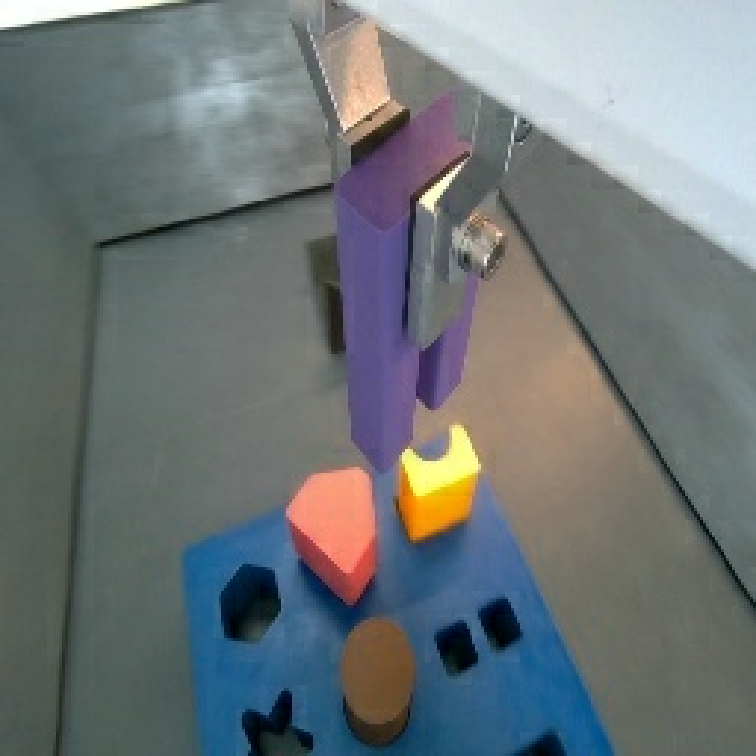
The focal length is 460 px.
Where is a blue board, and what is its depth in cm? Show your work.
Pixel: (497, 674)
Opposite edges: (190, 612), (547, 612)
Span in pixels = 547 - 190 = 357 px
Physical span ≈ 24.2 cm
Distance from the camera = focal length * physical span / span in pixels = 460 * 24.2 / 357 = 31.2 cm
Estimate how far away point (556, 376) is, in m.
0.475
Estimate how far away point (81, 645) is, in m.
0.351
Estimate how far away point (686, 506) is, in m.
0.401
